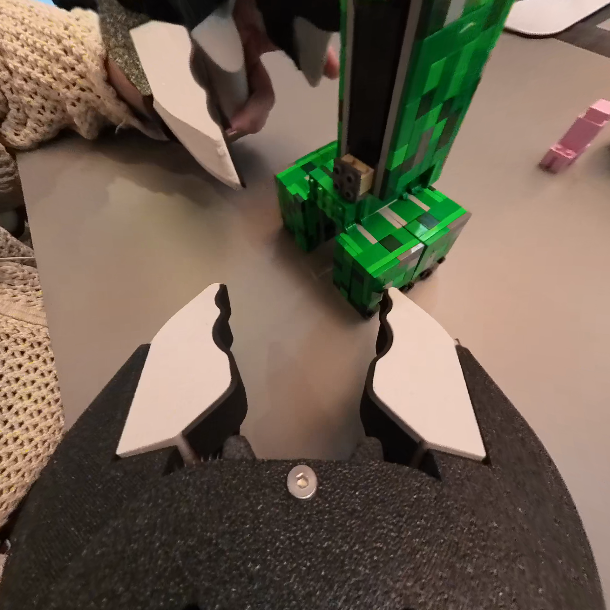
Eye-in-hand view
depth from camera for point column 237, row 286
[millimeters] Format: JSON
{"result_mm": 185}

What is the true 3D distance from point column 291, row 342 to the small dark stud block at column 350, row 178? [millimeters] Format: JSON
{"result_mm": 99}

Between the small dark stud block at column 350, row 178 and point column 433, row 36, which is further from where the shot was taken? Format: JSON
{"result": "small dark stud block at column 350, row 178"}

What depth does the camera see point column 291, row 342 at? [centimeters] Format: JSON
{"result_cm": 16.3}

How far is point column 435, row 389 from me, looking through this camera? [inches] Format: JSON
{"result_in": 2.9}

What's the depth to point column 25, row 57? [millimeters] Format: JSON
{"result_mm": 226}

